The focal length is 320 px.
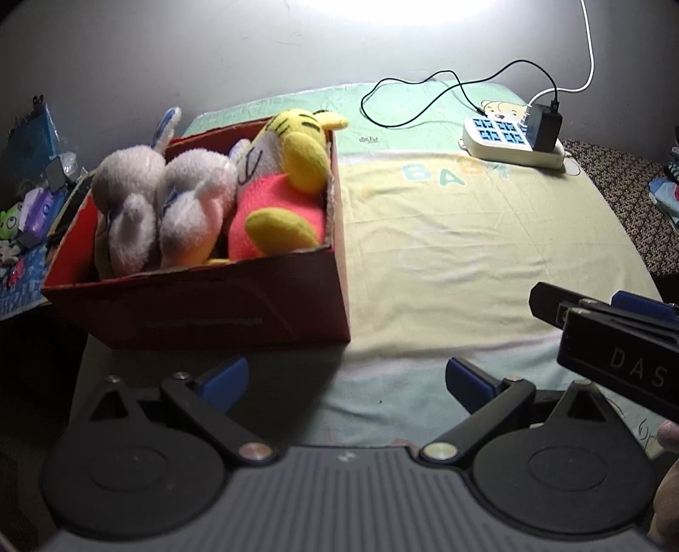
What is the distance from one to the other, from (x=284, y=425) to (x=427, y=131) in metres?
0.476

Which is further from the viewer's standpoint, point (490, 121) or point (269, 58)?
point (269, 58)

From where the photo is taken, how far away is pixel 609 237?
0.325 meters

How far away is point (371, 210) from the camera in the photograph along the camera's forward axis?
1.233 feet

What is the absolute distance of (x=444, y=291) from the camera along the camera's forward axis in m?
0.305

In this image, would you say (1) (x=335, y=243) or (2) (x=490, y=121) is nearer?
(1) (x=335, y=243)

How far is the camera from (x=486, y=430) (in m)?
0.066

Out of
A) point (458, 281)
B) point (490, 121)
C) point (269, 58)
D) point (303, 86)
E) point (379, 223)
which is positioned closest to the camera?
point (458, 281)

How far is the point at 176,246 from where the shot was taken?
185mm

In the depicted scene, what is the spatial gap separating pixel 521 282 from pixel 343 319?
19.7cm

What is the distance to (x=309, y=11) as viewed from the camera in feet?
1.502

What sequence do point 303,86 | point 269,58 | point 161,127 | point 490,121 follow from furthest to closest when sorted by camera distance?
point 303,86
point 269,58
point 490,121
point 161,127

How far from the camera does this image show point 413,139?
1.516ft

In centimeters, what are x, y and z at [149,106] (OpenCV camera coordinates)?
(-48.8, -42.8, 56.5)

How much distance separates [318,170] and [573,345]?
18.6 cm

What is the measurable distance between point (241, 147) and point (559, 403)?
31.5 centimetres

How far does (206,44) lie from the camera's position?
480 millimetres

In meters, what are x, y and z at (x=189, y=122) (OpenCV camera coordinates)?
(-0.395, -0.391, 0.629)

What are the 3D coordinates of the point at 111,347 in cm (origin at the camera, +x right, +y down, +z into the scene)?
(-28.3, 7.8, 29.1)

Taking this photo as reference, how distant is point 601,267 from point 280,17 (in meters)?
0.708

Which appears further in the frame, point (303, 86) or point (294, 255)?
point (303, 86)

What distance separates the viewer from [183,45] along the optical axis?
0.467 meters

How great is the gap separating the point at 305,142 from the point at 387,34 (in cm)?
53.7
